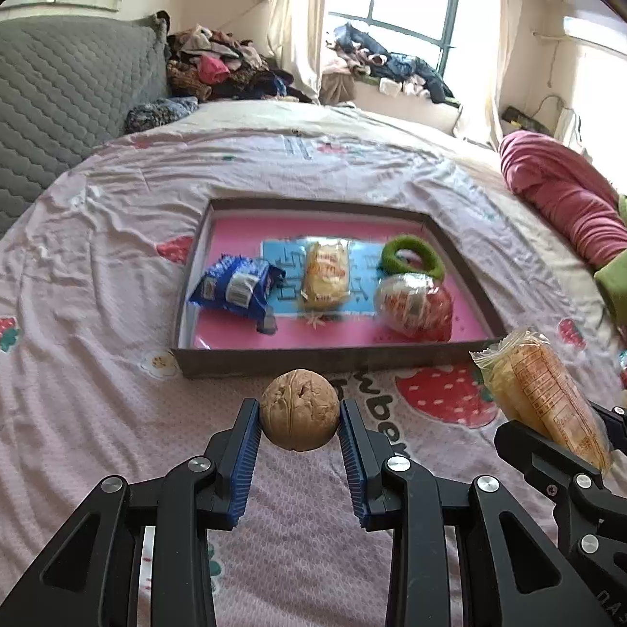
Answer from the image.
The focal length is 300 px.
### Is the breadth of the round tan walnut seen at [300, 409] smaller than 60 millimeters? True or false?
true

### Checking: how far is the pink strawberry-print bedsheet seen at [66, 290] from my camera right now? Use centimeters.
25.5 centimeters

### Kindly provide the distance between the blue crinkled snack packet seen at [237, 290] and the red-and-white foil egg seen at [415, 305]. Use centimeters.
14.8 centimeters

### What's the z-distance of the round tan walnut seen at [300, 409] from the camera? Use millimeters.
106 millimeters

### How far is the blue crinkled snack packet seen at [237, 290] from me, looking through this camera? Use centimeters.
24.4 centimeters

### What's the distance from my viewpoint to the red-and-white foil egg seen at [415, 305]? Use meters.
0.232 meters

